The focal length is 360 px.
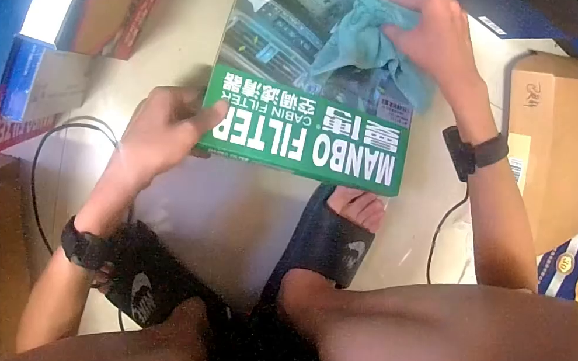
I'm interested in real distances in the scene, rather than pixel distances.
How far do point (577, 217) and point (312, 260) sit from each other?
612 mm

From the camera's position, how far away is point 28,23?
0.187m

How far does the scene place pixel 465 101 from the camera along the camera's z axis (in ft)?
1.127

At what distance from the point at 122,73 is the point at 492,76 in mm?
623

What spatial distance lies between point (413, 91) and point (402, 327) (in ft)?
1.047

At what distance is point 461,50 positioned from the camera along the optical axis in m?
0.342

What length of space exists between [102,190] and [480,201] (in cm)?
37.5

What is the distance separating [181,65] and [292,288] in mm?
333

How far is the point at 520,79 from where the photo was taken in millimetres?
504

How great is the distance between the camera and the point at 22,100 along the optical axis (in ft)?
0.858

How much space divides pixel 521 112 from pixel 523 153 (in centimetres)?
7.2

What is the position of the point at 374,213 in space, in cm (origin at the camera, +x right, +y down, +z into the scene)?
(12.5, 4.8, 51.4)

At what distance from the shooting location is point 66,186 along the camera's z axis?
0.454 meters

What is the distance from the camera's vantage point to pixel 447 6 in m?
0.332

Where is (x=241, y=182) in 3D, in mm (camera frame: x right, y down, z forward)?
(-68, 2, 511)

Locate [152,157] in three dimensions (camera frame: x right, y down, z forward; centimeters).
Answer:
(-11.7, -2.0, 29.4)

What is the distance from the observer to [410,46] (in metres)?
0.365

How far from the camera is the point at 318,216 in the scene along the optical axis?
516mm
